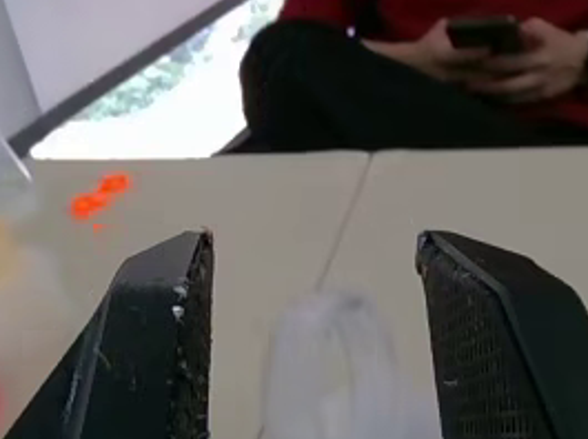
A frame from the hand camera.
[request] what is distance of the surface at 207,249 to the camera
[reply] around 9.3 cm
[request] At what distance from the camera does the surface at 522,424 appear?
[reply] around 7.0 cm
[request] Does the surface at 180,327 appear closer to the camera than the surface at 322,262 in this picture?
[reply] yes
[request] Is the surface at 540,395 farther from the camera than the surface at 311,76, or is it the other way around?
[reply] the surface at 311,76
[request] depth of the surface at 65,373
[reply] around 7.1 cm
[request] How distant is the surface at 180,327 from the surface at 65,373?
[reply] around 1.0 cm
